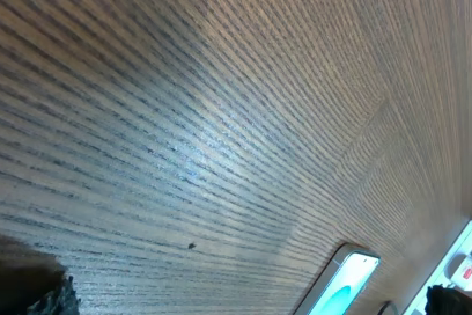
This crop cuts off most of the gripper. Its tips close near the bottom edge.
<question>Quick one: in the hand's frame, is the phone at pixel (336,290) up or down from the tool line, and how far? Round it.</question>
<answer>Down: 4 inches</answer>
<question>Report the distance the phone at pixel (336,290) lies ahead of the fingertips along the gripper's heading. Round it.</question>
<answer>4 inches</answer>
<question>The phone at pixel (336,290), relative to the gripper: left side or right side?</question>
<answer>Right</answer>
